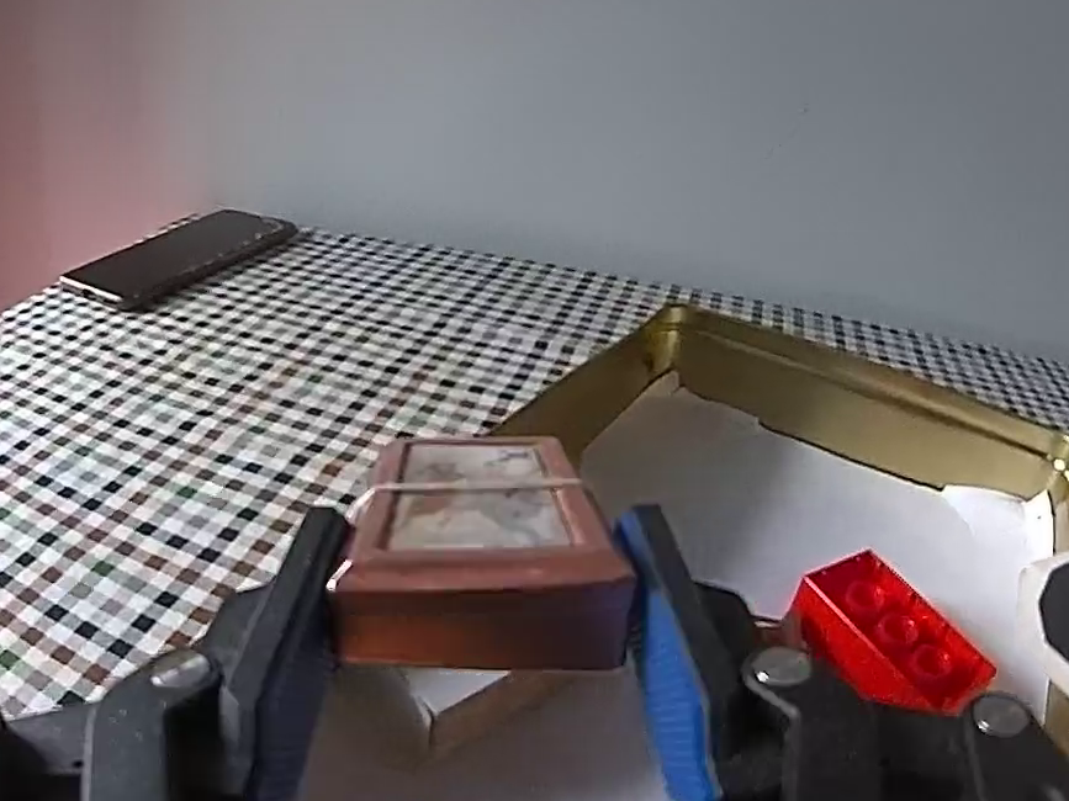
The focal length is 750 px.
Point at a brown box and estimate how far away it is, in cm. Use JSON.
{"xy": [486, 578], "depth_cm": 9.5}
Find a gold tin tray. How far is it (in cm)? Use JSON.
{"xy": [843, 375], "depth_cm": 28.9}
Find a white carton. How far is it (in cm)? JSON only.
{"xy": [437, 707], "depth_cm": 15.0}
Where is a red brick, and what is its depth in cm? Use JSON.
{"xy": [893, 627], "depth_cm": 18.0}
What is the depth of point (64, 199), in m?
0.63
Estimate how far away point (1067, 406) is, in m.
0.37
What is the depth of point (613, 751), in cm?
16.8
